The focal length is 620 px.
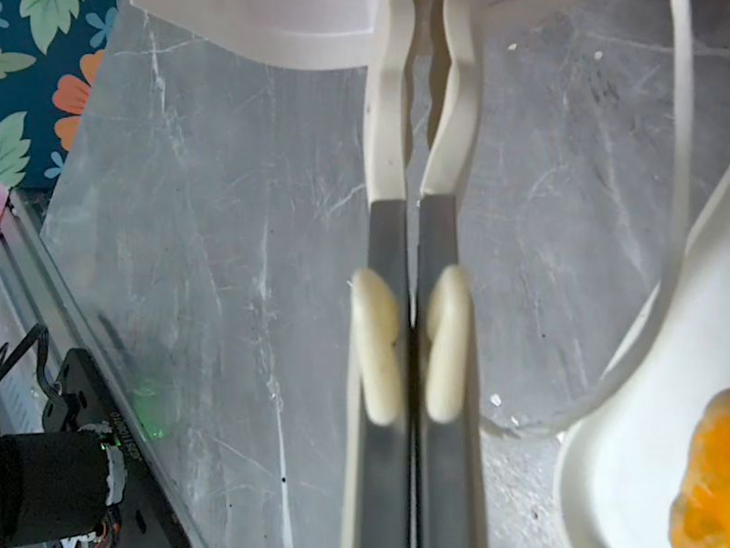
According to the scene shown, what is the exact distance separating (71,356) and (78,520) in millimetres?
133

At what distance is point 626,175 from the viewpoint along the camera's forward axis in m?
0.220

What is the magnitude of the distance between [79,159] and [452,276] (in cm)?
52.2

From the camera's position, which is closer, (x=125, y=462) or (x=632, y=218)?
(x=632, y=218)

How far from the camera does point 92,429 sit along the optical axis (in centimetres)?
42.6

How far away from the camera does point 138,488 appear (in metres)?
0.395

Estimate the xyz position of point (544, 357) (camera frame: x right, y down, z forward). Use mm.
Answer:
(71, 30, 232)

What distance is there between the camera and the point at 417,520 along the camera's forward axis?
8.7 centimetres

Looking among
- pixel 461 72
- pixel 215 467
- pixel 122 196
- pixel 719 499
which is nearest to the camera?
pixel 461 72

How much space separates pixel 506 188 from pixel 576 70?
0.050 metres

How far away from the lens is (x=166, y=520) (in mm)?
379

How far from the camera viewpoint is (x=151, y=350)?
427mm

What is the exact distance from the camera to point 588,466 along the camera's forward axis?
0.211m

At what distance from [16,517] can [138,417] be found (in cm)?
8.9

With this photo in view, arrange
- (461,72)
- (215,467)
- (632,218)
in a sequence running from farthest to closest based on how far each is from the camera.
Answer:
(215,467) > (632,218) > (461,72)

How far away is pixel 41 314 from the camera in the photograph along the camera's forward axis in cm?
55.0

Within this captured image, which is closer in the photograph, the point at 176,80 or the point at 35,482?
the point at 35,482

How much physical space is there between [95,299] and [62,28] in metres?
0.254

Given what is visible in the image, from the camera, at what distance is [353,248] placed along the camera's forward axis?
308 mm

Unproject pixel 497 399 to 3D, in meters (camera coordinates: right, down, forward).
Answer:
(0.055, 0.048, 0.244)

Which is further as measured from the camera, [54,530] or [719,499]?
[54,530]

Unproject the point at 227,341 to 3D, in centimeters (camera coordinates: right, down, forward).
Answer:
(-7.8, 3.8, 36.9)

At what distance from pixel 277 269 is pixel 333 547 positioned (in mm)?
140
